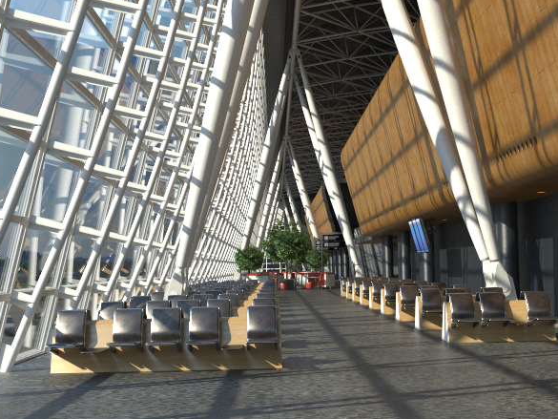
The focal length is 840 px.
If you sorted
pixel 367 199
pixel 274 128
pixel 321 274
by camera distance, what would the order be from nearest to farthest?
pixel 367 199, pixel 274 128, pixel 321 274

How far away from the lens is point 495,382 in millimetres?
9882

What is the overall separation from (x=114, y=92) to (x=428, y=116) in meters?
11.2

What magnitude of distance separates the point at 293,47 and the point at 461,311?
37.6 metres

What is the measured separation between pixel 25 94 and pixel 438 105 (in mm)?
12886

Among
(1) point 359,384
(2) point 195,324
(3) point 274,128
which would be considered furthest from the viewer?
(3) point 274,128

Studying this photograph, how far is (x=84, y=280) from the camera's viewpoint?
14.6 m

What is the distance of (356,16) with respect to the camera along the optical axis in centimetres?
5074

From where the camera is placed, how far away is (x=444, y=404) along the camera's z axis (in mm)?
8407

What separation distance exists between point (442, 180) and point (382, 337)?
9228 mm

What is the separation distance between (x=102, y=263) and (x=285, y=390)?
9.65 metres

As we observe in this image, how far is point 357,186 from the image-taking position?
146 ft

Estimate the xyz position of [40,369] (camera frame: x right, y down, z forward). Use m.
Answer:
(-3.47, 2.33, 12.10)

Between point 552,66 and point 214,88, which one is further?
point 214,88

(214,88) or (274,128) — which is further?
(274,128)

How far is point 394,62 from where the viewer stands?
2727 cm

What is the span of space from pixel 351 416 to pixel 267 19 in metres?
37.4

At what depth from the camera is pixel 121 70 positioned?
12.2 meters

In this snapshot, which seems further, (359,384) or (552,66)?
(552,66)

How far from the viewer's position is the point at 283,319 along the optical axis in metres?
22.7

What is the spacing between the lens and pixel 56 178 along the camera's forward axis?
1330 centimetres

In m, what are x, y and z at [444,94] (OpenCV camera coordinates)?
(3.70, -2.56, 19.07)

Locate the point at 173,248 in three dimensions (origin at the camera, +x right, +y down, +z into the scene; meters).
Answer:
(-3.23, 1.20, 25.54)
